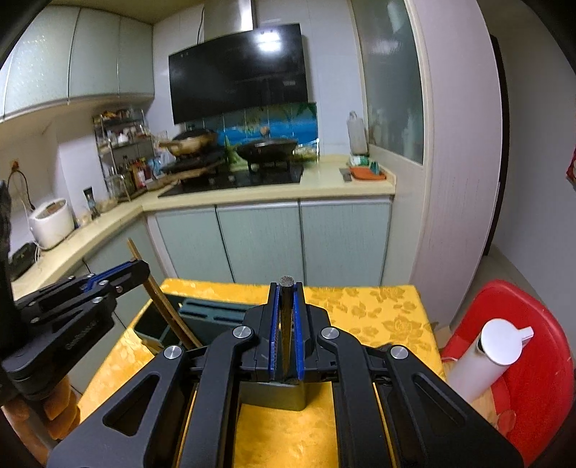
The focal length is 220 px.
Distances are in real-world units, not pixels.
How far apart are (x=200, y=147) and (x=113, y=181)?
63.0cm

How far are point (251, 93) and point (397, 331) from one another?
1.255 meters

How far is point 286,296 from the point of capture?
4.38 inches

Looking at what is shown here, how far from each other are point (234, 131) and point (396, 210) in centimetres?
105.6

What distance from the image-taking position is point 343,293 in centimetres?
46.3

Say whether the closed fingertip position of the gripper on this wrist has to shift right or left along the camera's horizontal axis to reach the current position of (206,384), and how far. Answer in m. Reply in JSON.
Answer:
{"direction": "left", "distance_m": 0.024}

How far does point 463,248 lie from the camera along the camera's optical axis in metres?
0.581

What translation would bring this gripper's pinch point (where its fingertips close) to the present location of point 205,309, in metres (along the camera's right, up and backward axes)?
(-0.097, -0.050, -0.112)

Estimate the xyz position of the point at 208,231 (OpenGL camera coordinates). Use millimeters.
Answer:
(-355, 23, -980)

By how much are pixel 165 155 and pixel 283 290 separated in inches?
60.87

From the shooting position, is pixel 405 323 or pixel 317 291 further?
pixel 317 291

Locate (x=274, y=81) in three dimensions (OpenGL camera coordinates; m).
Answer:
(-0.061, 0.842, -0.993)

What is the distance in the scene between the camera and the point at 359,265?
38.75 inches

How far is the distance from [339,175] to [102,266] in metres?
1.140

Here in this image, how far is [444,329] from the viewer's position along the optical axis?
2.496ft

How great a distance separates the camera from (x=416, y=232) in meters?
0.615

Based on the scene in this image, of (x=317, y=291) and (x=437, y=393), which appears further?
(x=317, y=291)

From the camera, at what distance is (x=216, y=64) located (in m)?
0.949

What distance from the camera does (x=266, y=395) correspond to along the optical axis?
0.725ft

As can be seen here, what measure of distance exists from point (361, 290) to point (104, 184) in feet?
4.820

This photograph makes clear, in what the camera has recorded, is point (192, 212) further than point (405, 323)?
Yes

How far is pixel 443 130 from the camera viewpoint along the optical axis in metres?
0.431

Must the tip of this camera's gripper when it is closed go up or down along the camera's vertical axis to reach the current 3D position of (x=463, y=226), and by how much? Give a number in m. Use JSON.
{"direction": "up", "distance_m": 0.068}

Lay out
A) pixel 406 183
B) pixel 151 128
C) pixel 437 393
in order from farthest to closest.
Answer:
pixel 151 128, pixel 406 183, pixel 437 393

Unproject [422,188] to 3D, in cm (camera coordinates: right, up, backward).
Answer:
(39.7, 13.8, -54.8)

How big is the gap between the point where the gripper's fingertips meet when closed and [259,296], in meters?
0.373

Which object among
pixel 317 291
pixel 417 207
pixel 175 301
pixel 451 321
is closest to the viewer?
pixel 175 301
